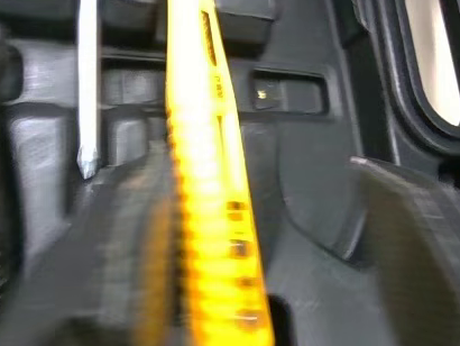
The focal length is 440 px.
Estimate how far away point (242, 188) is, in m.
0.106
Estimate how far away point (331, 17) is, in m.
0.149
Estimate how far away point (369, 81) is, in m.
0.146
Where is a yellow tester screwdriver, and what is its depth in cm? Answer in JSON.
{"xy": [226, 294], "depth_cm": 9.5}
